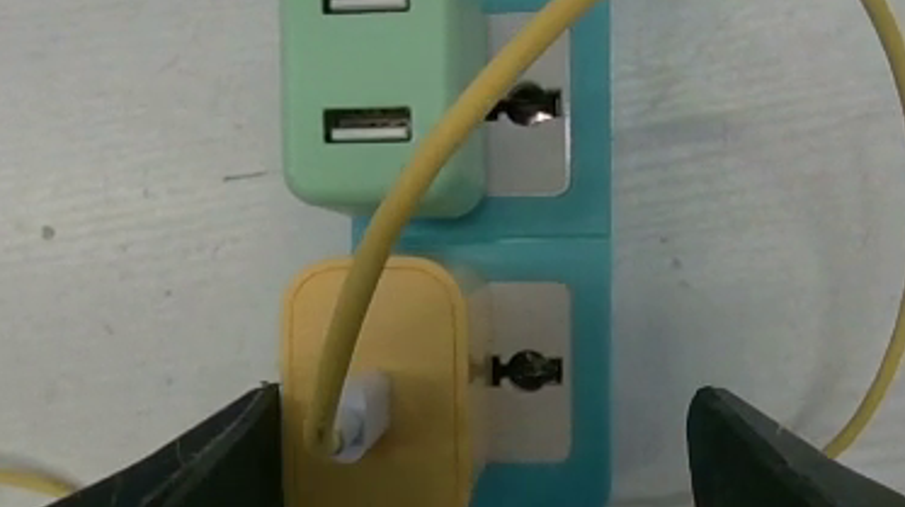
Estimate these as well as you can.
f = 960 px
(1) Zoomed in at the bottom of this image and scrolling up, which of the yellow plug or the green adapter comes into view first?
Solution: the yellow plug
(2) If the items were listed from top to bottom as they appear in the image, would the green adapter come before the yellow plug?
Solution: yes
